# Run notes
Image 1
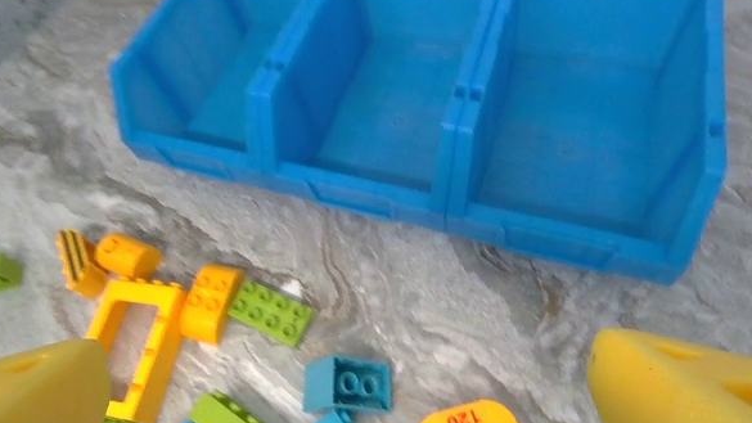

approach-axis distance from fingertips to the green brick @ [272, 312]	23.7 centimetres
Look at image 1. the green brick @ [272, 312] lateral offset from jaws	left by 5.5 centimetres
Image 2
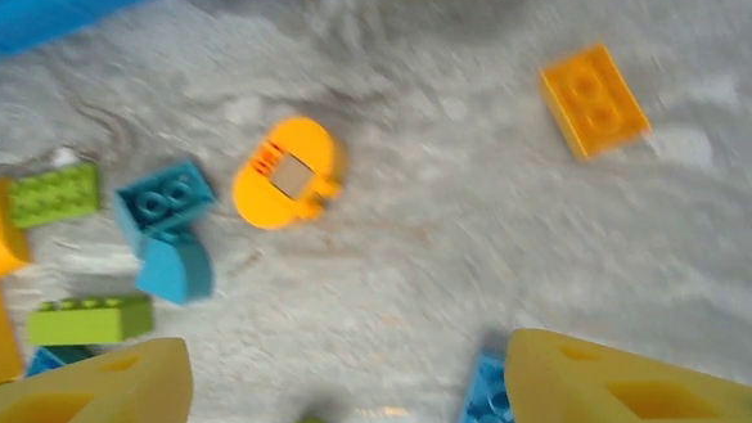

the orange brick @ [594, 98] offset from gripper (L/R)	right by 11.9 centimetres
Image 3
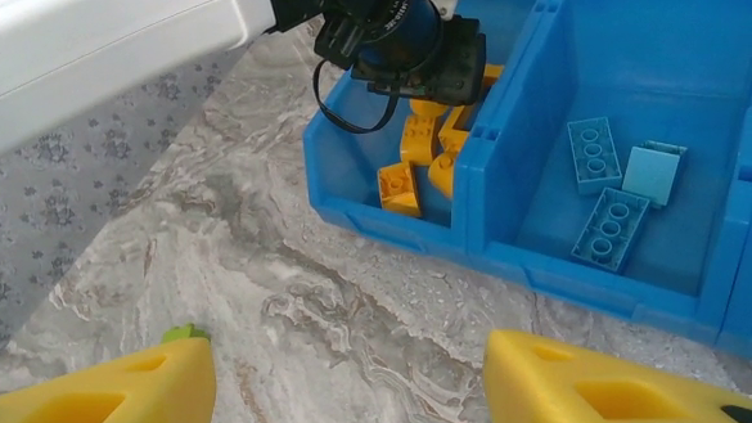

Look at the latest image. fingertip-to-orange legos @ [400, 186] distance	37.5 centimetres
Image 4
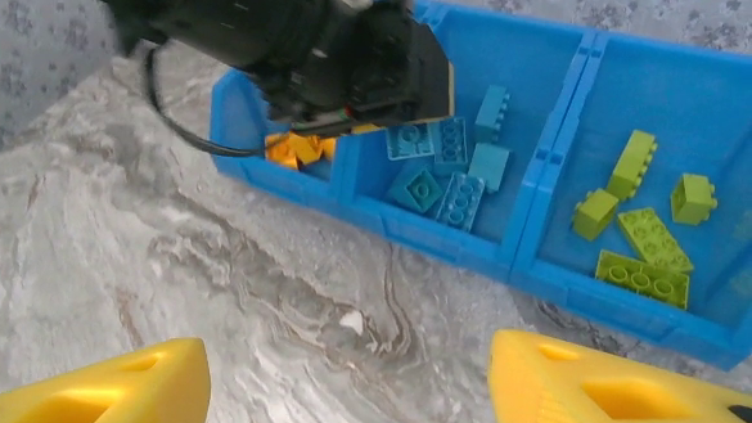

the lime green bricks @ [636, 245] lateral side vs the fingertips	right
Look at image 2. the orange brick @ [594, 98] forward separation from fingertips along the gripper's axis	15.7 centimetres
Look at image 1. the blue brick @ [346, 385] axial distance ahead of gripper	17.4 centimetres
